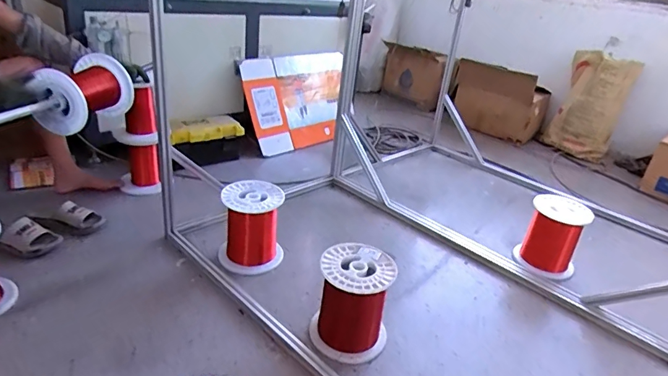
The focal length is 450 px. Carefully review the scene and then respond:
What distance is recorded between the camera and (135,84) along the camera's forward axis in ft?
4.933

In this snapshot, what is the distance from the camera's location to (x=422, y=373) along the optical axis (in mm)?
1145

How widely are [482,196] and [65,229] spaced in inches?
66.56

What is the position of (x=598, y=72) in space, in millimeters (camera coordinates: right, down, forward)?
(1486, -652, 2510)

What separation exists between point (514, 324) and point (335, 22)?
173.3 centimetres

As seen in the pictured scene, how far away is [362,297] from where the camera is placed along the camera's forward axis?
108.2 cm

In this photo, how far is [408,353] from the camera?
1189mm

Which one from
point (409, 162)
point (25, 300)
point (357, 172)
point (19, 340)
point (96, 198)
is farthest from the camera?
point (409, 162)

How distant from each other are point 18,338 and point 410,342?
38.78 inches

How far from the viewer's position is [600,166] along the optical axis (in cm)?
251.1

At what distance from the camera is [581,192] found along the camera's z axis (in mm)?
2233

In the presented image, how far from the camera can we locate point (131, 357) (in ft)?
3.552

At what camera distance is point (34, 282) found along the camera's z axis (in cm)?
126.5

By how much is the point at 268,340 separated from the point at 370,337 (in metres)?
0.270

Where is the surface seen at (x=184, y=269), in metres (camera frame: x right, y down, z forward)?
(-0.468, 0.254, 1.394)

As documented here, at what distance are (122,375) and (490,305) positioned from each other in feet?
3.428

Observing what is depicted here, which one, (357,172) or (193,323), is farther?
(357,172)

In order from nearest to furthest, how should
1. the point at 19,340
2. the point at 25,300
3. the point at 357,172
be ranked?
1. the point at 19,340
2. the point at 25,300
3. the point at 357,172

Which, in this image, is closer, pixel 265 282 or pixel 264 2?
pixel 265 282

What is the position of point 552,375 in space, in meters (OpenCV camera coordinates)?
(0.581, 0.500, 1.191)

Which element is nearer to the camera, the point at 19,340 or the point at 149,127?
the point at 19,340

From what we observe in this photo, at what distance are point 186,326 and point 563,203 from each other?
127.6 centimetres

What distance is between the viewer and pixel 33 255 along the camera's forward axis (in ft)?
4.358
